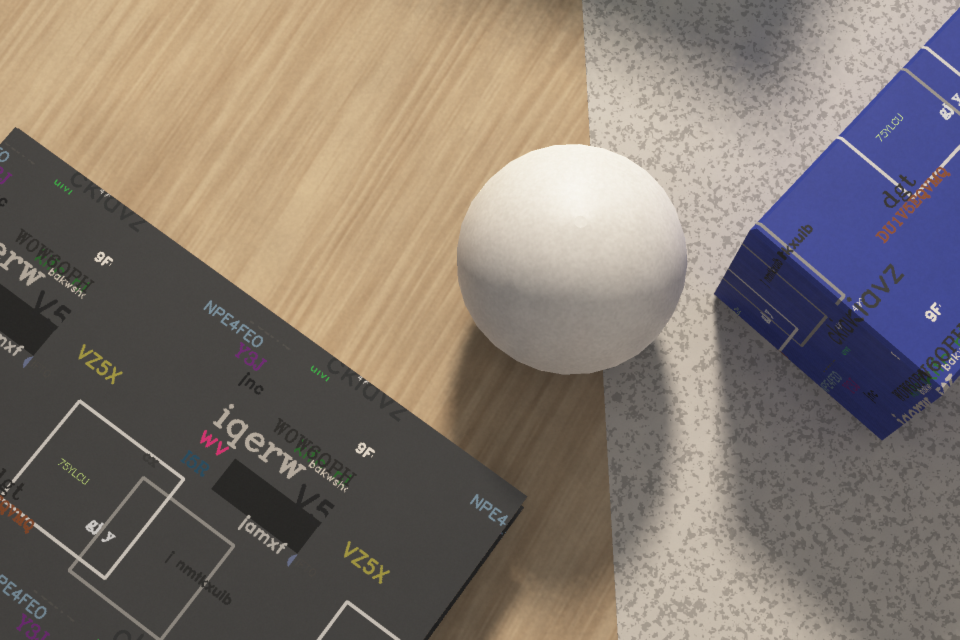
For this image, is the camera closer to the surface at (424, 171) or not, when compared with the ball seen at (571, 259)?
=> no
the depth at the surface at (518, 531)?
=> 303 mm
I want to know how far the surface at (793, 282) is from the camera.
=> 282 mm
how far away is the surface at (67, 436) from the camera in this shot
=> 293 mm
Give me the depth of the surface at (531, 196).
=> 279 mm
Does the gap between the lens and the surface at (674, 443) exceed 700 mm?
=> no
